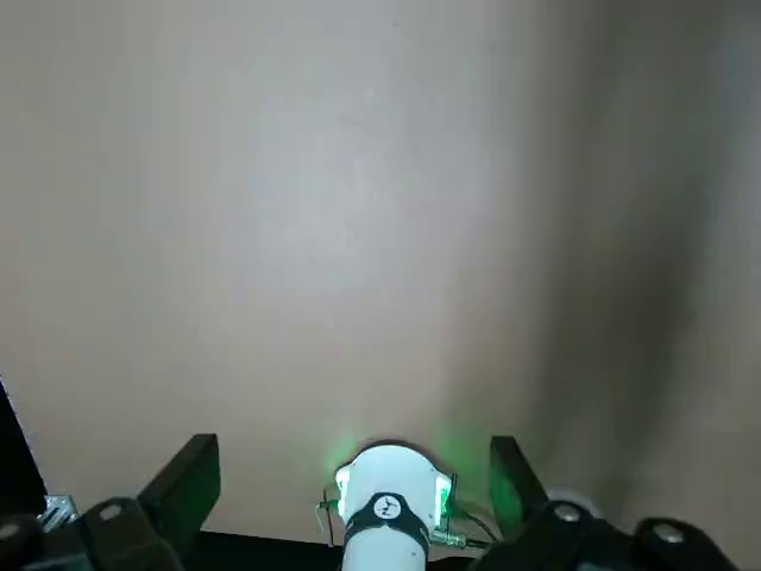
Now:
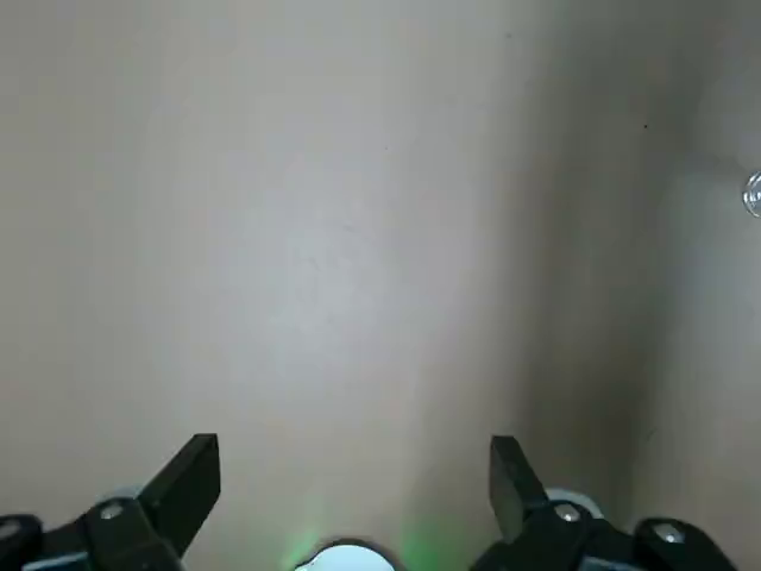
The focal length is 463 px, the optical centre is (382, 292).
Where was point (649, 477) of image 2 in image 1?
[689, 365]
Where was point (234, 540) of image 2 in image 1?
[278, 448]
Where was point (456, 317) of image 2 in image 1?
[485, 212]
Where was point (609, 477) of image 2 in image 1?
[647, 368]
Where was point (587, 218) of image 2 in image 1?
[630, 88]
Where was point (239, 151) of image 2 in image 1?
[239, 44]
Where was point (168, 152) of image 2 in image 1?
[162, 52]
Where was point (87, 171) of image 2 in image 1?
[79, 82]
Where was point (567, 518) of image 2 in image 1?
on the gripper
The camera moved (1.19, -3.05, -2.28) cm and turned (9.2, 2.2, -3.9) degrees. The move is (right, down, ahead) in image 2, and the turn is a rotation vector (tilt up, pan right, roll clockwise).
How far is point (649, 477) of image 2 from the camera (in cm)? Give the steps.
In image 1: (689, 365)
Lens distortion: small
Without the rotation = (689, 365) rotated by (-9.2, -2.2, 3.9) degrees = (668, 462)
Parallax in x = 668 - 649 = 19 px
Pixels from centre = 668 - 382 = 286 px
Depth = (focal length · move right - pixels from centre · move ahead) / parallax = (463 · 1.19 - 286 · (-2.28)) / 19 = (550.97 - (-652.08)) / 19 = 1203.05 / 19 = 63.3 cm
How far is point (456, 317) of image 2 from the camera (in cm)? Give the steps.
In image 1: (485, 212)
Lens distortion: small
Without the rotation = (485, 212) rotated by (-9.2, -2.2, 3.9) degrees = (468, 294)
Parallax in y = 294 - 317 = -23 px
Pixels from centre = 294 - 292 = 2 px
Depth = (focal length · move down - pixels from centre · move ahead) / parallax = (463 · (-3.05) - 2 · (-2.28)) / (-23) = (-1412.15 - (-4.56)) / (-23) = -1407.59 / (-23) = 61.2 cm
